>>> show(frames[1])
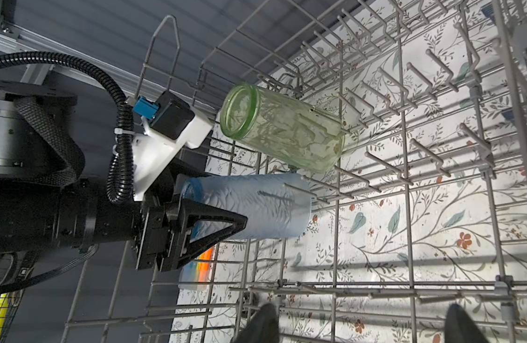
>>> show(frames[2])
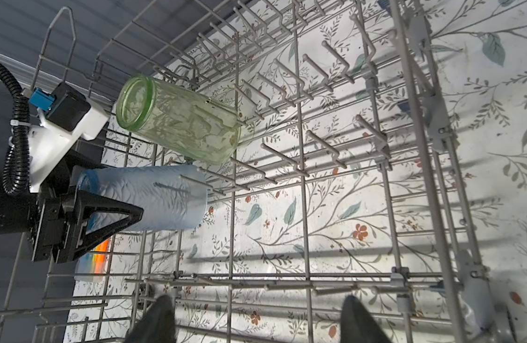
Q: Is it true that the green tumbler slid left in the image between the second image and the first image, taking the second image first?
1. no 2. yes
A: 1
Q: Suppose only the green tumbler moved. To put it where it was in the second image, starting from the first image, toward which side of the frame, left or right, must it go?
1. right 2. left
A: 2
